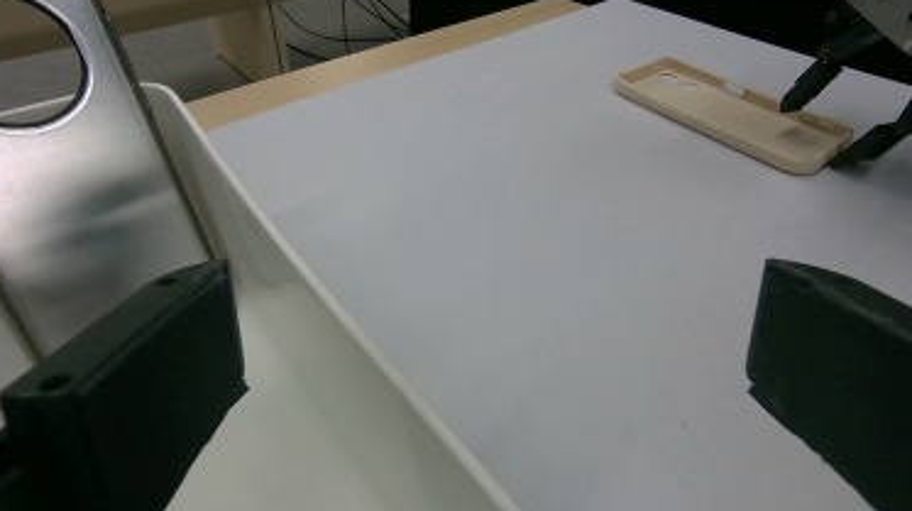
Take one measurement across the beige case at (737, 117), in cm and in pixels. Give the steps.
Actual span ≈ 17.0 cm
Edge pixels: (624, 74), (834, 155)
Apparent span = √((834 - 624)² + (155 - 74)²) = 225 px
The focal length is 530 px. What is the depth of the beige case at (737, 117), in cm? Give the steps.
Depth = focal length × actual span / apparent span = 530 × 17.0 / 225 = 40.0 cm
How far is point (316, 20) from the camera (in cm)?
214.6
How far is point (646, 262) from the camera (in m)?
0.300
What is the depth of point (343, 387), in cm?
17.6
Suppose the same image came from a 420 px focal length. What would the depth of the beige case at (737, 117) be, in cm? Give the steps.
Depth = focal length × actual span / apparent span = 420 × 17.0 / 225 = 31.7 cm
